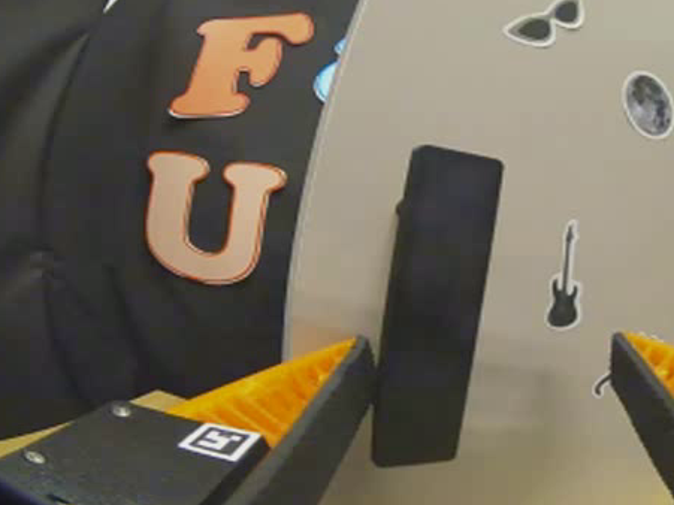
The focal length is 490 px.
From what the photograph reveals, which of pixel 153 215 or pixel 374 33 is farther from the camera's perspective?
pixel 153 215

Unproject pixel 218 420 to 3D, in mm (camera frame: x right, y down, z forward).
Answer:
(-32, 47, 110)

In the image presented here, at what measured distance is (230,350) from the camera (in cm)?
93.6

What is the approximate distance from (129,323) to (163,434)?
38.87 inches

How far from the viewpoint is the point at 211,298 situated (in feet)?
3.043

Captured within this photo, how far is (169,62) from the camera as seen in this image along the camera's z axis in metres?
0.951

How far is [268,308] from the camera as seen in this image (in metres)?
0.911

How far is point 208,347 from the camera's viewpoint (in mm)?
942

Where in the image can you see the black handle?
(437, 305)

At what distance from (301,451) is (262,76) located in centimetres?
92.4

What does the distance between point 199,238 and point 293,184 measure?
0.742ft

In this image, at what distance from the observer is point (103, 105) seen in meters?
0.977

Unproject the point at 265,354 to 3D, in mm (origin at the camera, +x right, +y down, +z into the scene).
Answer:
(-150, 230, 927)

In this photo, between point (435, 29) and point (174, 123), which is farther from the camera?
point (174, 123)

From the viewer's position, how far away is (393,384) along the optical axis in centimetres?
16.1

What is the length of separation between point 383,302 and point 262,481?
3.61 inches

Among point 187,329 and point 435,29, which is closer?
point 435,29

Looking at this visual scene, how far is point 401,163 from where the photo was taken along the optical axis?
0.529 ft
